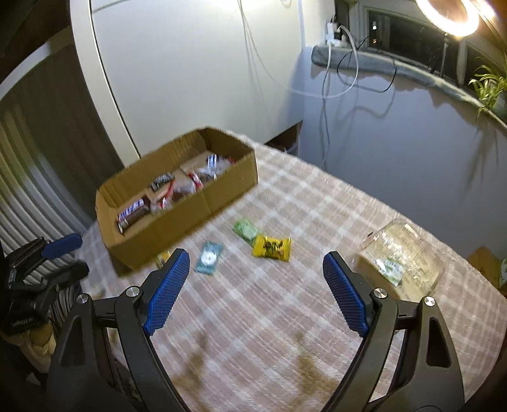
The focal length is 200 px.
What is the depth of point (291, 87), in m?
0.60
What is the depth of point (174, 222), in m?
0.24
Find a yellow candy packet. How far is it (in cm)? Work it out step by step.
Pixel: (266, 246)
Edges: (253, 246), (290, 250)
Apparent size = √((290 - 253)² + (250 - 246)²) = 37 px
Real size ≈ 4.7 cm
Depth = focal length · real size / apparent size = 200 · 4.7 / 37 = 25.4 cm
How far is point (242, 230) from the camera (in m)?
0.26
